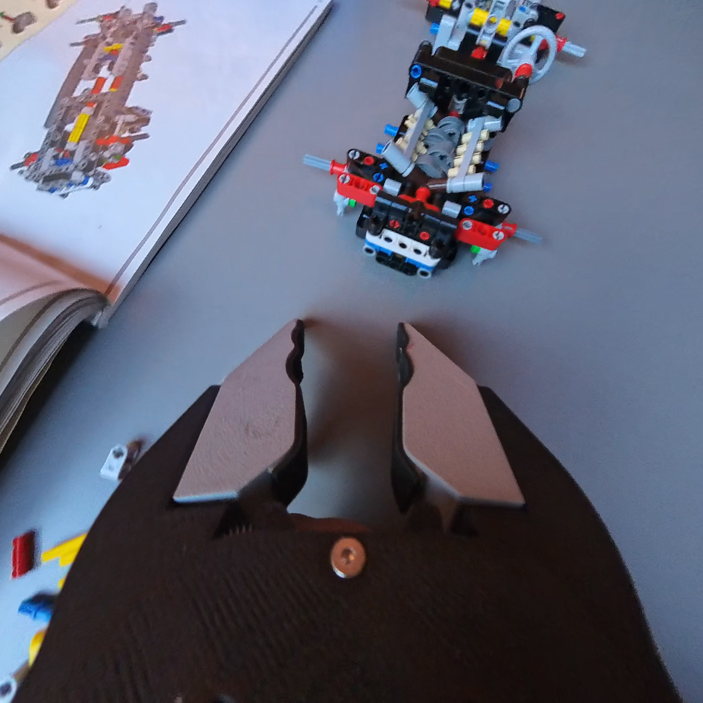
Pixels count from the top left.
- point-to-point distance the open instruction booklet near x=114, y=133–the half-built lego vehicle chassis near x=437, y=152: 18.5 cm
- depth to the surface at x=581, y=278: 17.1 cm
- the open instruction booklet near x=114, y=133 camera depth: 17.2 cm
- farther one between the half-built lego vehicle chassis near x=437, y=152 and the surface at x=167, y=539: The half-built lego vehicle chassis near x=437, y=152
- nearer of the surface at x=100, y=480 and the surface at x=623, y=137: The surface at x=100, y=480
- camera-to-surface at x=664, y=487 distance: 14.5 cm
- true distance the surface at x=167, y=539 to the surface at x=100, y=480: 11.1 cm
